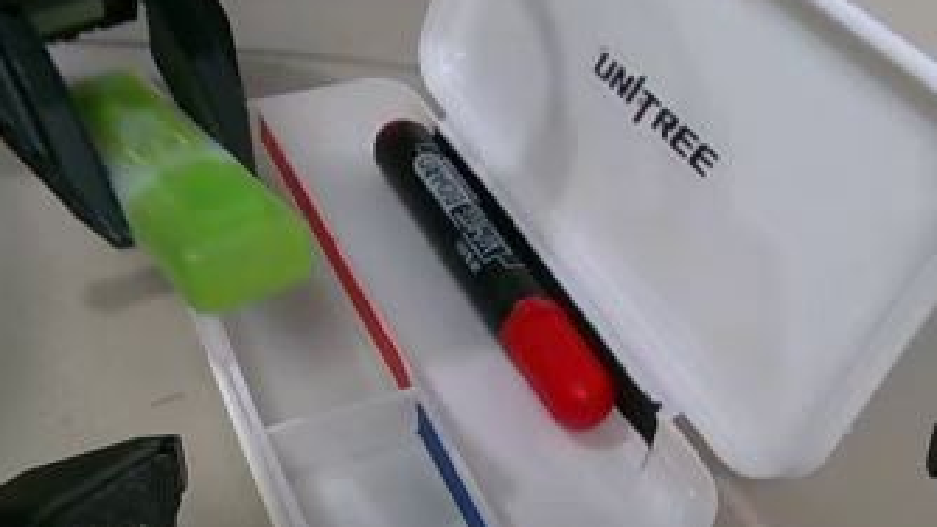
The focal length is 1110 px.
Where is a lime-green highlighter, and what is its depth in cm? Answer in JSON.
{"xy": [223, 236], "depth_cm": 22.1}
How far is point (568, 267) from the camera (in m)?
0.28
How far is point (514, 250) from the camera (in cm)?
28.3
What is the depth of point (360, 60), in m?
0.39
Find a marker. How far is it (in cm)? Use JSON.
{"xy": [492, 262], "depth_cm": 27.8}
